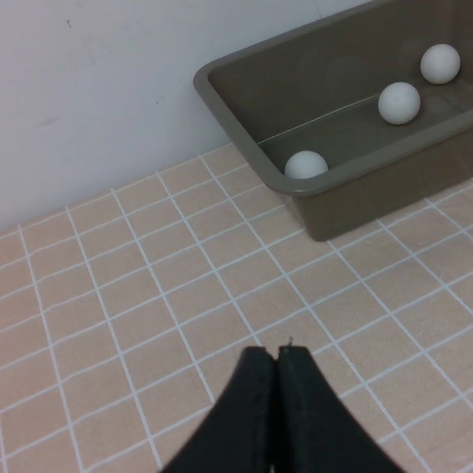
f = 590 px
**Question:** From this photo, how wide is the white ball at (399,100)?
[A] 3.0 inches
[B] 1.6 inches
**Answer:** B

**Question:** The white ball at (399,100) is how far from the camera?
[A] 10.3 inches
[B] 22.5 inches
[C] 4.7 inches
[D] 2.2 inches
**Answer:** B

